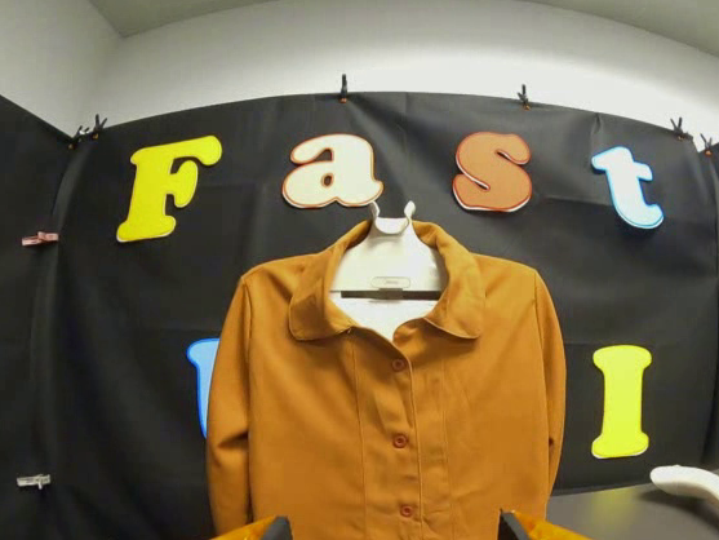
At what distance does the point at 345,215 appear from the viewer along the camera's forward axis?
38.73 inches

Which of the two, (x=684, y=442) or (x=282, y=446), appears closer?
(x=282, y=446)

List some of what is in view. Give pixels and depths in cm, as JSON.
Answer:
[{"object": "brown button-up shirt", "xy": [387, 445], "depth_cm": 43.5}, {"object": "white garment steamer", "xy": [715, 498], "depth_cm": 31.4}]

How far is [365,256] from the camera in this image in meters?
0.53

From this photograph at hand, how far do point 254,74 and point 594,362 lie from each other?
4.401ft

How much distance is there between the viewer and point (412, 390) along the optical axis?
1.490 ft

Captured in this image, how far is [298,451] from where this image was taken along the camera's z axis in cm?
43.6

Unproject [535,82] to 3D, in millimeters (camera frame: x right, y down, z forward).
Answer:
(524, -716, 1142)

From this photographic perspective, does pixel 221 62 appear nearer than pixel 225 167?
No

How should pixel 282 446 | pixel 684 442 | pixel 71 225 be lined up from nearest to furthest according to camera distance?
1. pixel 282 446
2. pixel 684 442
3. pixel 71 225

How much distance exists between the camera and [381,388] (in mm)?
457

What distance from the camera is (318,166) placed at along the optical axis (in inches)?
40.43

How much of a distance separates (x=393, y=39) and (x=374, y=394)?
1303mm

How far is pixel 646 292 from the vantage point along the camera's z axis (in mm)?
909

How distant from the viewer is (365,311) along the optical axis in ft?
1.60

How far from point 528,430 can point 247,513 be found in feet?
1.17

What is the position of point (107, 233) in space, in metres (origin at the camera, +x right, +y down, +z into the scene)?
(-0.670, -0.144, 0.990)

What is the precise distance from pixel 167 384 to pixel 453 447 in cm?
71.5
